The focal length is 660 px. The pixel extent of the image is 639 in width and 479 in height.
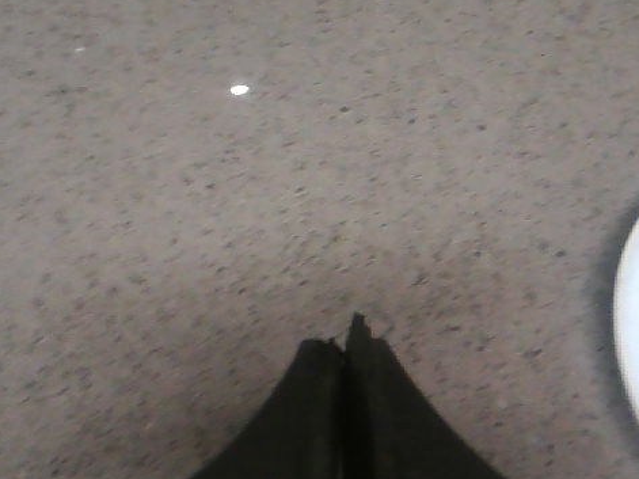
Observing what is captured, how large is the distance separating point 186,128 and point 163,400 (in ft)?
0.39

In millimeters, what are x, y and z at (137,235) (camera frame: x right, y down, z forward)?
(-75, -2, 279)

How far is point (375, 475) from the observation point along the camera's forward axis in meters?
0.08

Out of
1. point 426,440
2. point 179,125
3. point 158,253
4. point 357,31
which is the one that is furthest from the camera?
point 357,31

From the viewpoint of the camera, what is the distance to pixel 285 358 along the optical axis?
0.26m

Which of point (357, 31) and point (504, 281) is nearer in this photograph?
point (504, 281)

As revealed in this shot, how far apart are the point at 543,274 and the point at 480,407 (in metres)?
0.06

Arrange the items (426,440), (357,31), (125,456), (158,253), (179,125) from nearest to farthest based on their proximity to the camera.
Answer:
(426,440) < (125,456) < (158,253) < (179,125) < (357,31)

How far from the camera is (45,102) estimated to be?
0.30 metres

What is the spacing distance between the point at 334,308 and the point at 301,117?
0.09 metres

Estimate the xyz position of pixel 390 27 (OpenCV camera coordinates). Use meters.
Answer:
(0.035, -0.103, 0.324)

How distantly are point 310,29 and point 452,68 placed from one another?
7.1 centimetres

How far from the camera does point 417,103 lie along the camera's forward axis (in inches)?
12.13

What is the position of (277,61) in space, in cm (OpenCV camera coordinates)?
(-2.0, -8.4, 31.4)

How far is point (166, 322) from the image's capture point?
0.871 feet

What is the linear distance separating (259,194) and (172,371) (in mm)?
81

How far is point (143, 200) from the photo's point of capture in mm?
285

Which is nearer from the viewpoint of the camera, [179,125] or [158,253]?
[158,253]

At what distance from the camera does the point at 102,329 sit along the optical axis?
264mm

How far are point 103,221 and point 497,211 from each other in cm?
16.7

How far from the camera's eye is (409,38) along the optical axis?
322 millimetres

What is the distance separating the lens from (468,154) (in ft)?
0.98

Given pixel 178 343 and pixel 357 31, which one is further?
pixel 357 31
